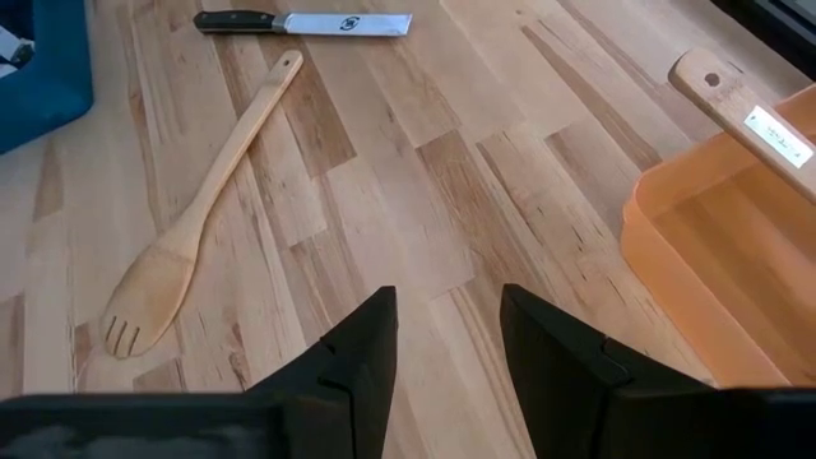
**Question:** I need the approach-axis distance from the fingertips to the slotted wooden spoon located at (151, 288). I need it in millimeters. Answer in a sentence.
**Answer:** Looking down the gripper's axis, the fingertips are behind the slotted wooden spoon located at (151, 288) by 188 mm.

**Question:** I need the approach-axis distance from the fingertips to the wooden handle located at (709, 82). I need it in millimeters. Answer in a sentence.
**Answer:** Looking down the gripper's axis, the fingertips are behind the wooden handle located at (709, 82) by 135 mm.

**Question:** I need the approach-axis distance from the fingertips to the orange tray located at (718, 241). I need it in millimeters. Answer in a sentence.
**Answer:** Looking down the gripper's axis, the fingertips are behind the orange tray located at (718, 241) by 148 mm.

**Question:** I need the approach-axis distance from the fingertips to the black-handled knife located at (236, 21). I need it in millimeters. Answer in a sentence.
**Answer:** Looking down the gripper's axis, the fingertips are behind the black-handled knife located at (236, 21) by 378 mm.

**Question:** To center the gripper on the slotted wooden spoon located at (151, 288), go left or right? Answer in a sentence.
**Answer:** Aligning the TCP with the slotted wooden spoon located at (151, 288) requires a shift to the left.

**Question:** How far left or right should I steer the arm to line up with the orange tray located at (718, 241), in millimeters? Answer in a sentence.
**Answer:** Centering the tool tip on the orange tray located at (718, 241) calls for a sideways translation of 183 mm to the right.

